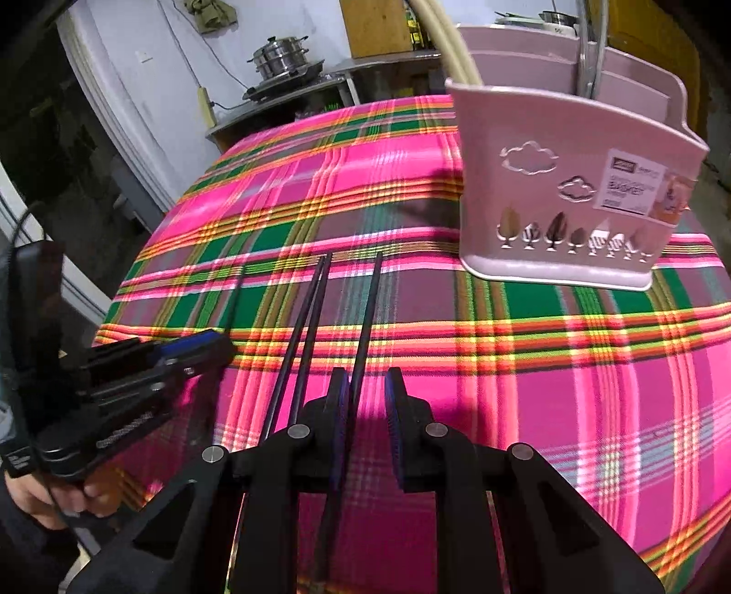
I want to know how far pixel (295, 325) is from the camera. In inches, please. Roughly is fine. 7 in
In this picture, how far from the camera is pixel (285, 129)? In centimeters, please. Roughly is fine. 47 cm
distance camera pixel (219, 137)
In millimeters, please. 1107 mm
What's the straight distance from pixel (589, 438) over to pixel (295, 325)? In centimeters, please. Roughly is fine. 18 cm
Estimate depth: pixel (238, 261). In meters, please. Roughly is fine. 0.24 m
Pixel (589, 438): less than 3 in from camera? no
